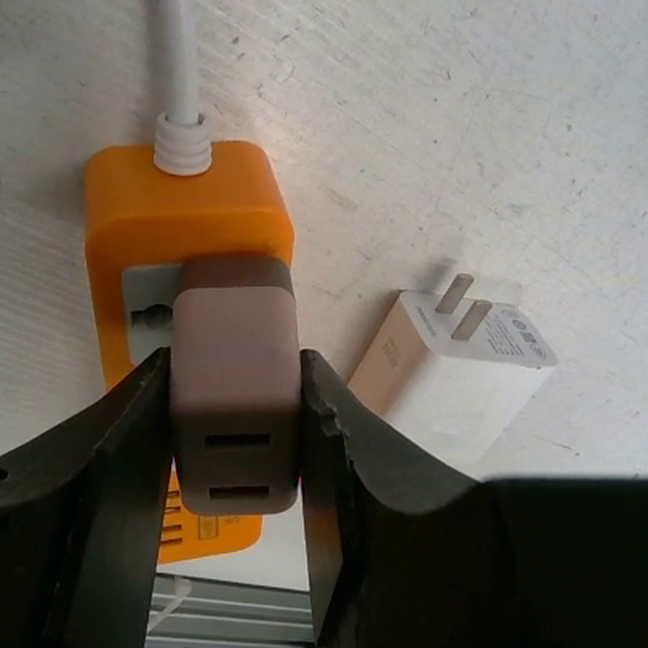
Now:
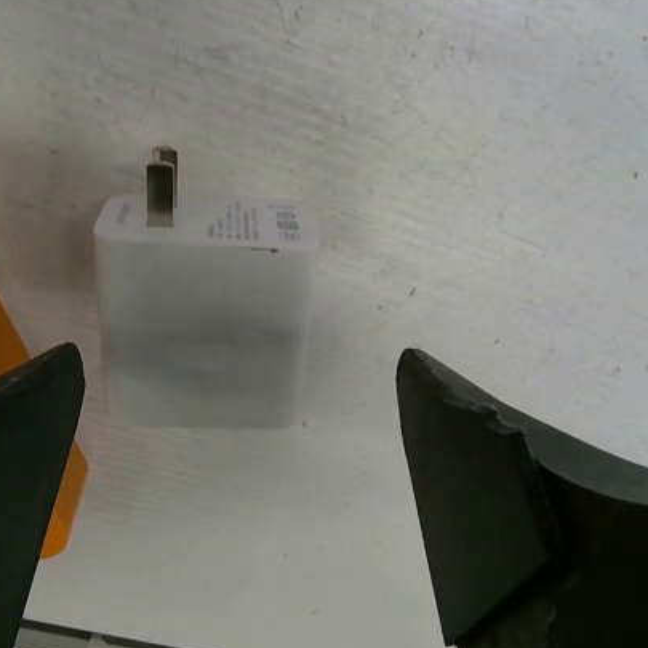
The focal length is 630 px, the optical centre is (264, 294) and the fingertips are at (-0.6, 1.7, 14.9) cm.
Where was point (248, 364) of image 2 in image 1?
[475, 430]
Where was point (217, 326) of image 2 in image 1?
[473, 409]
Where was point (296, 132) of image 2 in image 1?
[537, 263]
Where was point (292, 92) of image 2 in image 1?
[549, 239]
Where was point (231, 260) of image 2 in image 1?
[504, 371]
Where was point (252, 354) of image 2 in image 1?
[480, 424]
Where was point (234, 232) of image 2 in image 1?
[506, 348]
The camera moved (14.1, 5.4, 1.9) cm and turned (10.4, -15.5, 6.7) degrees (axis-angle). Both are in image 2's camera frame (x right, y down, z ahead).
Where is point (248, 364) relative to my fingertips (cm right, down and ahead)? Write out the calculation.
Same point in image 1: (475, 430)
Lens distortion: small
Corrected for the turn = (475, 430) rotated by (-10.4, 15.5, -6.7) degrees = (737, 545)
Shift in x = 737 - 248 = 489 px
Pixels from centre = 737 - 264 = 473 px
Depth = (focal length * move right - pixels from centre * move ahead) / shift = (630 * 14.1 - 473 * 1.9) / 489 = (8883 - 898.7) / 489 = 7984.3 / 489 = 16.3 cm
Right of the camera = (x - centre x) * depth / focal length = (248 - 264) * 16.3 / 630 = -0.4 cm
Down from the camera = (y - centre y) * depth / focal length = (364 - 294) * 16.3 / 630 = 1.8 cm
From the fingertips = (right, down, depth) - fingertips = (-0.4, 1.8, 16.3) - (-0.6, 1.7, 14.9) = (0.2, 0.1, 1.4) cm
Is that point where the fingertips would close? maybe
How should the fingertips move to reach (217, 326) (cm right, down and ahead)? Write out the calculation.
Same point in image 1: (473, 409)
Lens distortion: small
Corrected for the turn = (473, 409) rotated by (-10.4, 15.5, -6.7) degrees = (728, 518)
Shift in x = 728 - 217 = 511 px
Pixels from centre = 728 - 264 = 464 px
Depth = (focal length * move right - pixels from centre * move ahead) / shift = (630 * 14.1 - 464 * 1.9) / 511 = (8883 - 881.6) / 511 = 8001.4 / 511 = 15.7 cm
Right of the camera = (x - centre x) * depth / focal length = (217 - 264) * 15.7 / 630 = -1.2 cm
Down from the camera = (y - centre y) * depth / focal length = (326 - 294) * 15.7 / 630 = 0.8 cm
From the fingertips = (right, down, depth) - fingertips = (-1.2, 0.8, 15.7) - (-0.6, 1.7, 14.9) = (-0.6, -0.9, 0.8) cm
Is that point where the fingertips would close? maybe
